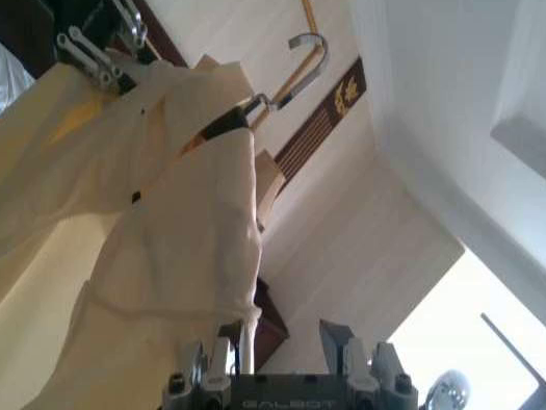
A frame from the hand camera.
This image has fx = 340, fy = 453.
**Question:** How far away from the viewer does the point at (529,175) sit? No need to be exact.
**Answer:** 8 feet

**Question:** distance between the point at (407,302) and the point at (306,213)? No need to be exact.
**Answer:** 4 feet

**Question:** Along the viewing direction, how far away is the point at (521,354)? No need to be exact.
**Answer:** 12 feet

